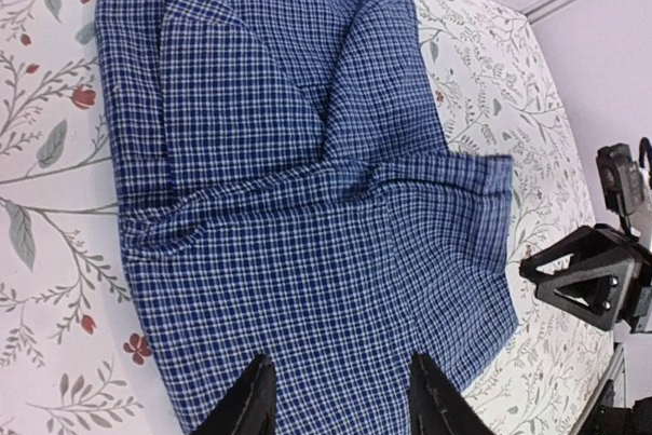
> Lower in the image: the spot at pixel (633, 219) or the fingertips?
the fingertips
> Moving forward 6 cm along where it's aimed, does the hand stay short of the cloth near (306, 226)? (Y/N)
Y
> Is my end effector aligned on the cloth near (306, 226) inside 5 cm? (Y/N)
Y
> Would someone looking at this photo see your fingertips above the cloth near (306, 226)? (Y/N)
N
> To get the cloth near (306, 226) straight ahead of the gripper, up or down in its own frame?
down
